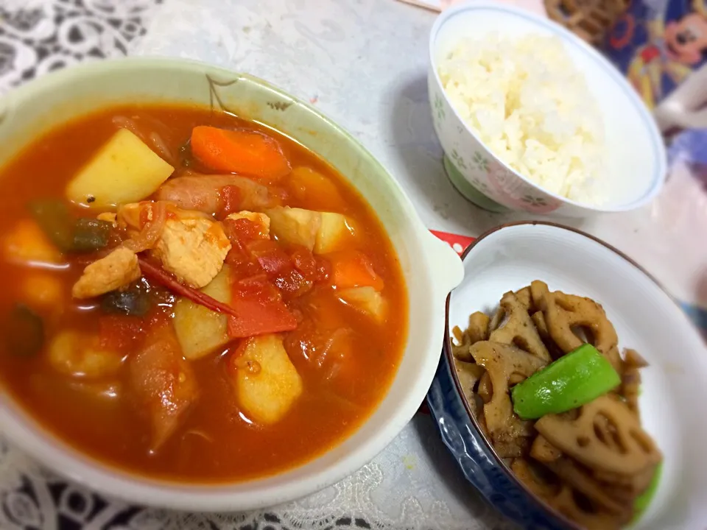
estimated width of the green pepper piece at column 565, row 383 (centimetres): 2
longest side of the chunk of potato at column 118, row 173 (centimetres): 4
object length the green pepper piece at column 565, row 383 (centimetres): 4
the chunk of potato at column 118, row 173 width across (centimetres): 2
